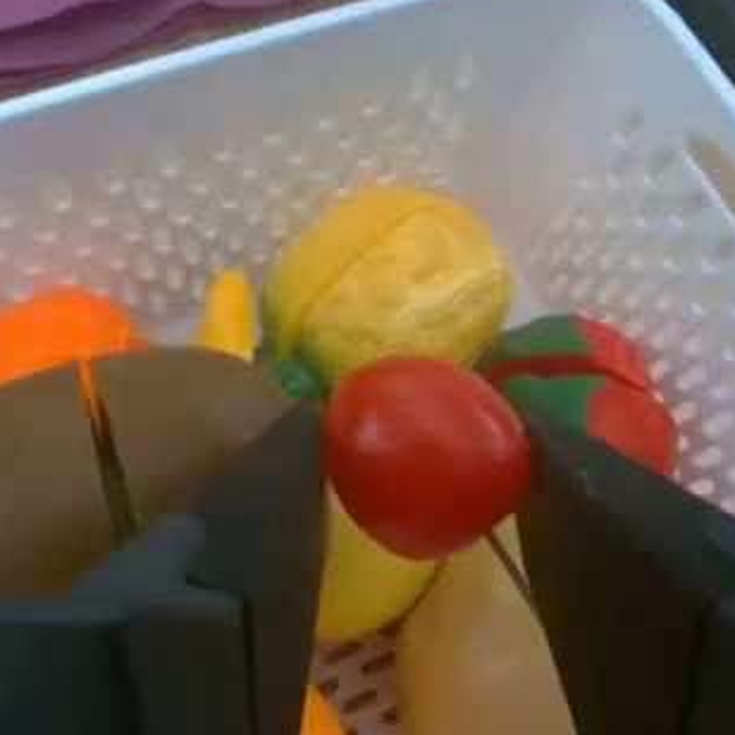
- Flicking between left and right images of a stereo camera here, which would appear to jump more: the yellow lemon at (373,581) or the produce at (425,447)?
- The produce
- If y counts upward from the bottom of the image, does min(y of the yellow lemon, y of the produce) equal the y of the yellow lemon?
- Yes
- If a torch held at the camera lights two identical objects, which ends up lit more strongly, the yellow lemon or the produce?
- The produce
